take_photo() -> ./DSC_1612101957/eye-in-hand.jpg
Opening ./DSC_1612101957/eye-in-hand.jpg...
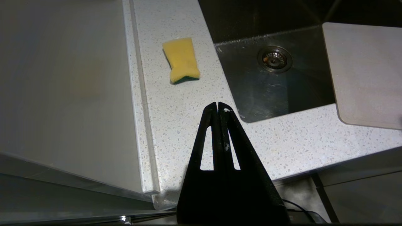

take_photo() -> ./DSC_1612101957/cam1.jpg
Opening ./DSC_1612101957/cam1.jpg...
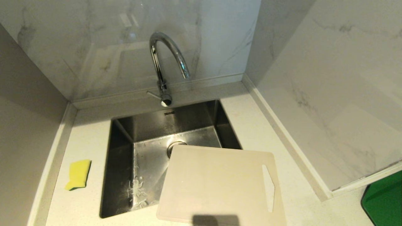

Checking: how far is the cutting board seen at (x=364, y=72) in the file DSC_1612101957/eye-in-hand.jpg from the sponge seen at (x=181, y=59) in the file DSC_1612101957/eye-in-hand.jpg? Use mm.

363

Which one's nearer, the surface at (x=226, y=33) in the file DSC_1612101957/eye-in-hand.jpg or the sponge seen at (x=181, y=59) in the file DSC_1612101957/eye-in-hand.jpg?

sponge seen at (x=181, y=59) in the file DSC_1612101957/eye-in-hand.jpg

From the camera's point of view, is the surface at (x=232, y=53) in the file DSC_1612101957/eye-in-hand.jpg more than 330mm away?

yes

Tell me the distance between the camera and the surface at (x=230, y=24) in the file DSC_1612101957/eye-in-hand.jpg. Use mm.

667

